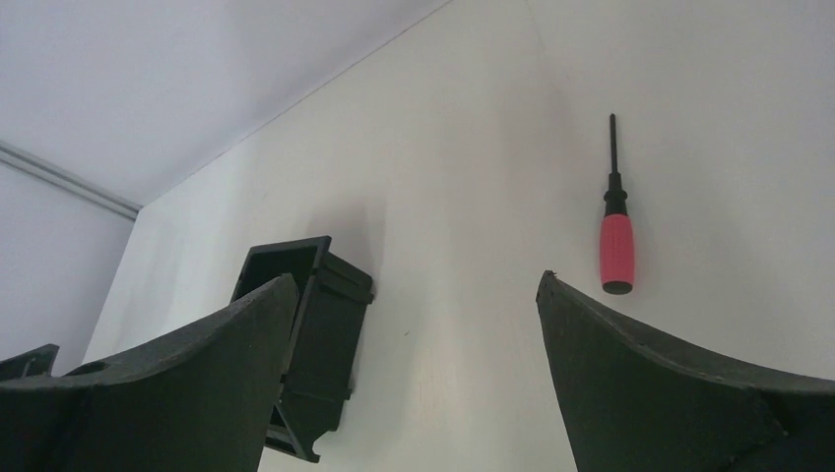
From the wrist camera, does the screwdriver located at (615,228) show up left or right of the gripper? Tell me briefly.
My answer: right.
What's the remaining forward stroke to the screwdriver located at (615,228)? Tell me briefly.
0.100 m forward.
